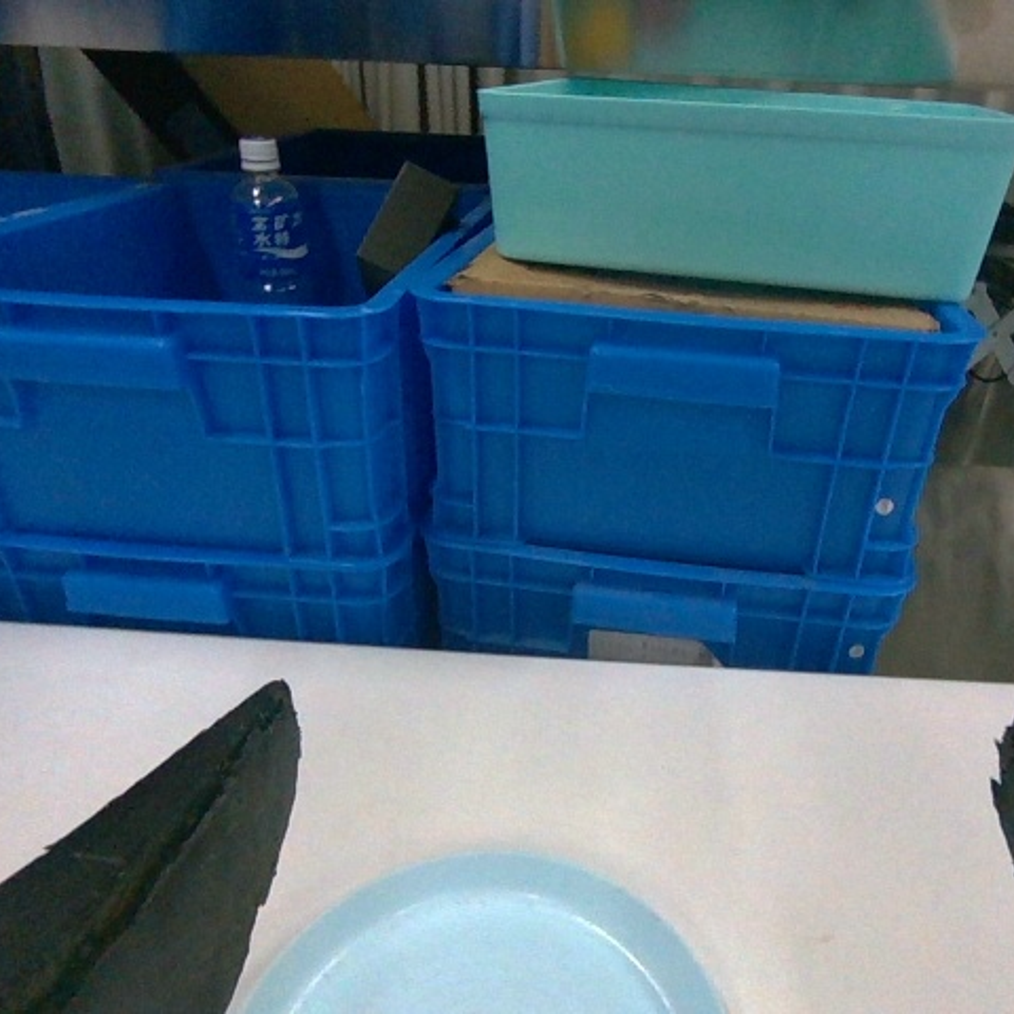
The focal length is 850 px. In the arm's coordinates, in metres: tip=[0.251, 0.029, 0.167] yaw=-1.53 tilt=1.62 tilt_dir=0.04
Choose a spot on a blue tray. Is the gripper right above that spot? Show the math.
Blue tray: at (480, 939)
Going straight down, the gripper lands: below the picture
Gap right in the picture: about -0.043 m
Gap up in the picture: about 0.154 m
Picture right, in the arm's axes = (cos(yaw), sin(yaw)) = (cos(-1.53), sin(-1.53)) = (0.041, -0.999)
Picture up, in the arm's axes = (-sin(yaw), cos(yaw)) = (0.999, 0.041)
Move = gap right * picture right + gap up * picture up = -0.043 * (0.041, -0.999) + 0.154 * (0.999, 0.041) = (0.152, 0.049) m
Target = tip + move = (0.251, 0.029) + (0.152, 0.049) = (0.403, 0.078) m
Distance to move = sqrt(0.152^2 + 0.049^2) = 0.160 m
Lined up (within 0.02 m)? 0.160 >= 0.02, so no
